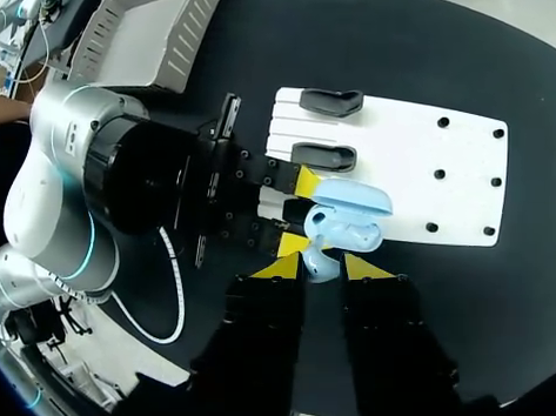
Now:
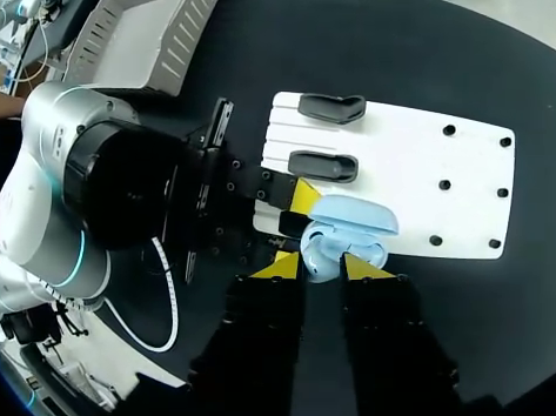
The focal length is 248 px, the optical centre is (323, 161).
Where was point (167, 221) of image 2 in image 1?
[180, 207]
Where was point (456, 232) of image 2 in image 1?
[452, 220]
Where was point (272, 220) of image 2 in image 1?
[276, 209]
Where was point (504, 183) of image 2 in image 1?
[498, 173]
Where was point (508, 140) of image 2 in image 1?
[501, 132]
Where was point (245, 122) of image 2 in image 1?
[249, 117]
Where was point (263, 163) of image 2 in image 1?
[268, 154]
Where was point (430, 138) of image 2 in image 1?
[425, 130]
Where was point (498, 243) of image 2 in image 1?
[493, 231]
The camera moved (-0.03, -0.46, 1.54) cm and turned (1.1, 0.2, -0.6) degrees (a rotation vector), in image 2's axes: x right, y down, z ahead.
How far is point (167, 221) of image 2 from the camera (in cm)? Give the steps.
In image 1: (180, 207)
Lens distortion: too large to triangulate
Depth: about 13.5 cm
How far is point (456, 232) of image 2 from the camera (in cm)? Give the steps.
In image 1: (452, 220)
Lens distortion: too large to triangulate
Depth: about 23.8 cm
